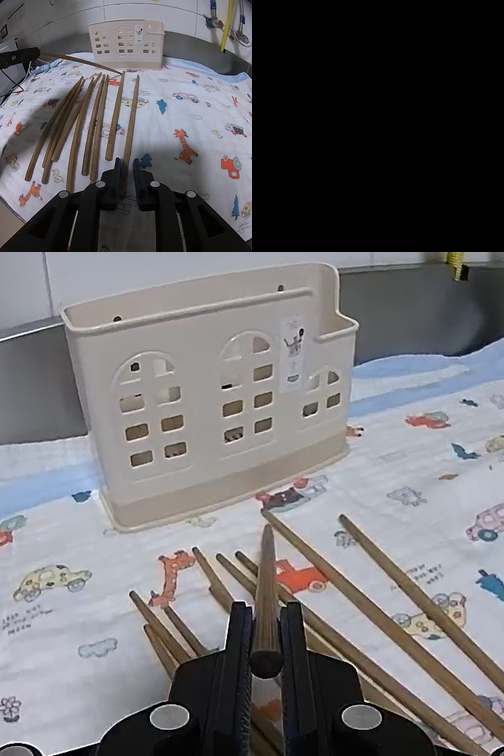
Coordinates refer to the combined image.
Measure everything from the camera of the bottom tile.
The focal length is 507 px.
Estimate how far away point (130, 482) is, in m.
0.310
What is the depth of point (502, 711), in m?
0.215
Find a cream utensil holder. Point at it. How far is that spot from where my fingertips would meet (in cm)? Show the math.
Where the fingertips would meet: at (268, 622), depth: about 13.1 cm
Cream utensil holder: at (211, 387), depth: about 29.6 cm
Ahead = object depth - fingertip depth = 29.6 - 13.1 = 16.5 cm
Right of the fingertips: about -3.4 cm
Down from the fingertips: about -9.6 cm
Distance = sqrt(ahead^2 + right^2 + down^2) = sqrt(16.5^2 + (-3.4)^2 + (-9.6)^2) = 19.4 cm
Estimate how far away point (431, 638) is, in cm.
25.5
